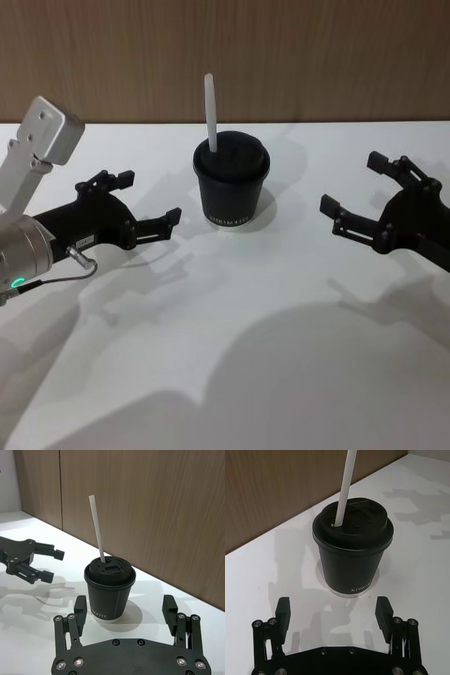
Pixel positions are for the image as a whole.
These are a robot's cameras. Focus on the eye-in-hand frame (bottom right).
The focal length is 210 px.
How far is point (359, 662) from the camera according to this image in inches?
4.35

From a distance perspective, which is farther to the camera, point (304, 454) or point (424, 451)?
point (424, 451)

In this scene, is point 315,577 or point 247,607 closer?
point 247,607

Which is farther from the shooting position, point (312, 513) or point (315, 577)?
point (312, 513)

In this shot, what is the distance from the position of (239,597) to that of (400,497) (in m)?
0.403

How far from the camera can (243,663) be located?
0.213 meters

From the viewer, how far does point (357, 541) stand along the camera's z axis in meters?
0.194

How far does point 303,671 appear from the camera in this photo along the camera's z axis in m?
0.105

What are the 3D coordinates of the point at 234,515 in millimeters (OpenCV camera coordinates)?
(-163, -75, 320)

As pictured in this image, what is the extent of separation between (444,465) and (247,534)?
63.7cm

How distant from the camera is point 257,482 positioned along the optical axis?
12.73 inches

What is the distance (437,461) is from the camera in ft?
2.209

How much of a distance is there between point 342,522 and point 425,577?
168 mm

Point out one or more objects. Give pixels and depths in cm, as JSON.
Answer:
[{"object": "cup", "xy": [353, 557], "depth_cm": 20.1}]

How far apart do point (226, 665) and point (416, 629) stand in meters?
0.188

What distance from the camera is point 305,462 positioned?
1.257ft

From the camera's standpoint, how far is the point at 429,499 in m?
0.496

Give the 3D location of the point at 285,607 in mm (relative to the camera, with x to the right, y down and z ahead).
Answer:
(-40, 34, 160)
